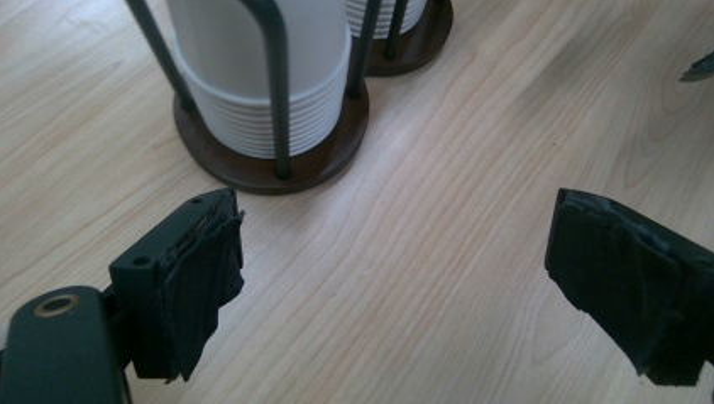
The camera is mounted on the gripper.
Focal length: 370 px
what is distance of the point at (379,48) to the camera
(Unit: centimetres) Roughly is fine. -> I'd estimate 23cm.
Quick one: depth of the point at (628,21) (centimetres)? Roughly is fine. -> 28cm.
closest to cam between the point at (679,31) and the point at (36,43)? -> The closer one is the point at (36,43).
